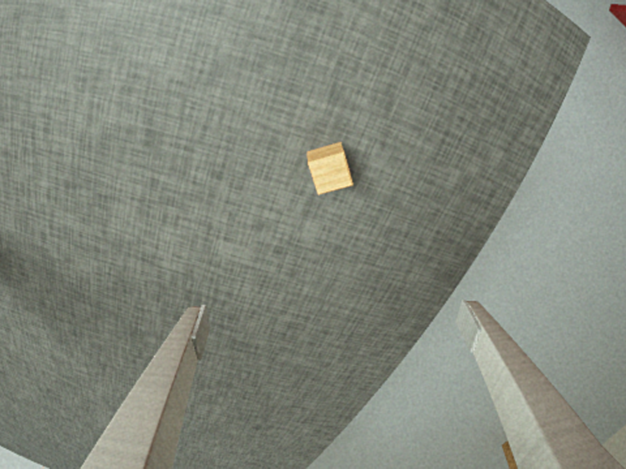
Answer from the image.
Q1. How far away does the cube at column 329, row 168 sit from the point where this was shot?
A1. about 27.2 centimeters

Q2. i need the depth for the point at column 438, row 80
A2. about 26.5 centimeters

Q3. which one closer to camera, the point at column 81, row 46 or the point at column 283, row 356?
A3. the point at column 81, row 46

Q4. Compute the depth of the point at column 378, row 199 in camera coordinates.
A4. about 31.7 centimeters

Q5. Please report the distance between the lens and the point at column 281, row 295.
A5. about 36.7 centimeters

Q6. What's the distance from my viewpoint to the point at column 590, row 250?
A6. about 150.8 centimeters

